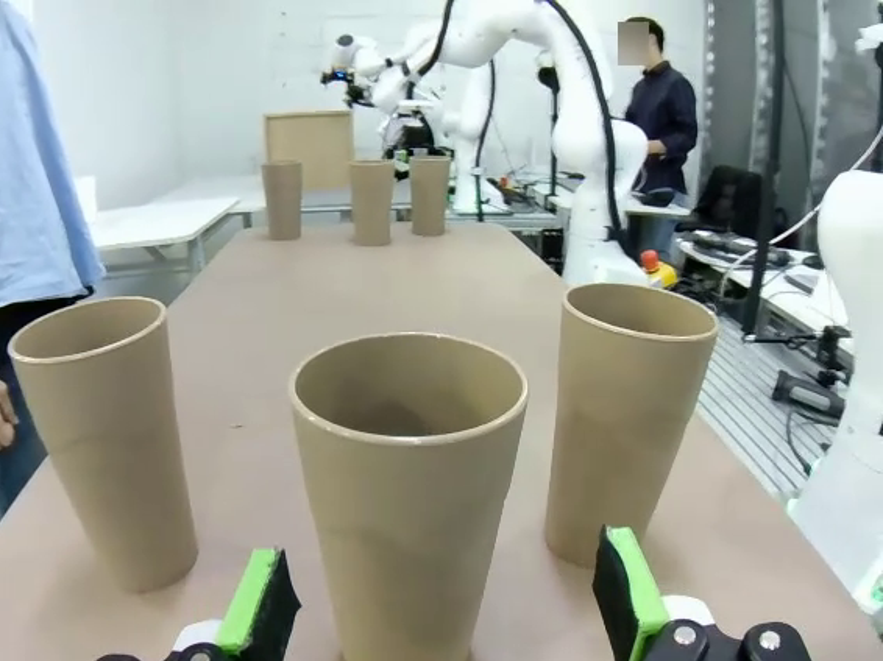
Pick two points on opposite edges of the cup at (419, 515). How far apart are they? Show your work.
Real size ≈ 7.1 cm
Edges: (308, 494), (496, 530)
Apparent size = √((496 - 308)² + (530 - 494)²) = 191 px
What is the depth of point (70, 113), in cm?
186.4
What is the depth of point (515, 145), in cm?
337.8
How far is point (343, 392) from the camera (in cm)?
23.7
